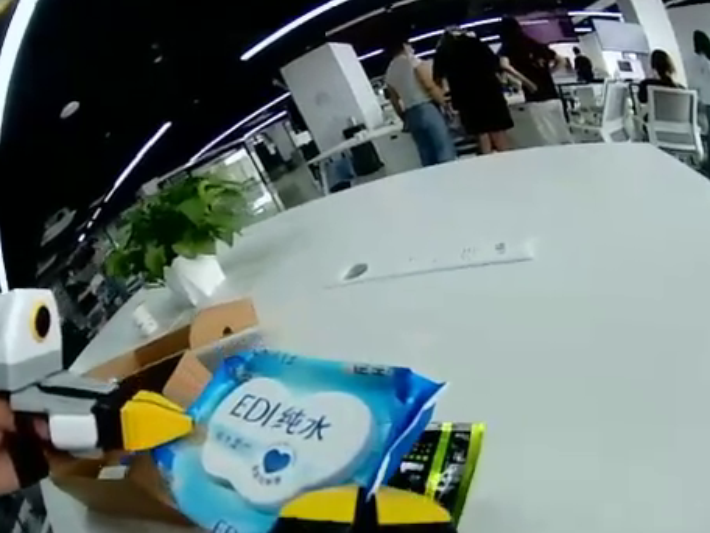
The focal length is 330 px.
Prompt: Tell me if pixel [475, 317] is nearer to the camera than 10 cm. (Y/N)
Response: N

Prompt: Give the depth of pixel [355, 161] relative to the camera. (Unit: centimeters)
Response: Close to 464.0 cm.

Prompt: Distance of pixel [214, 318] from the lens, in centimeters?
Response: It's about 34.6 cm away.

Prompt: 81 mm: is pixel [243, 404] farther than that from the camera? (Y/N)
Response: Y

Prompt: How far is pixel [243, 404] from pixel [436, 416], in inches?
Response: Close to 5.7 in.

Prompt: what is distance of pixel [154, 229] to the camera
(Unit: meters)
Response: I'd say 0.623 m.

